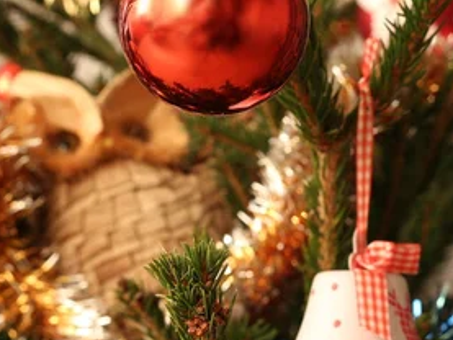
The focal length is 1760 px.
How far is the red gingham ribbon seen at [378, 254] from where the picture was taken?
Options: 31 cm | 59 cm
59 cm
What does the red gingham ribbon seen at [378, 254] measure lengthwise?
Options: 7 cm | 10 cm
10 cm
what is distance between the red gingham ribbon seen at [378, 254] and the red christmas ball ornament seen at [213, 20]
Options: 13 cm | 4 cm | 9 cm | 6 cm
13 cm
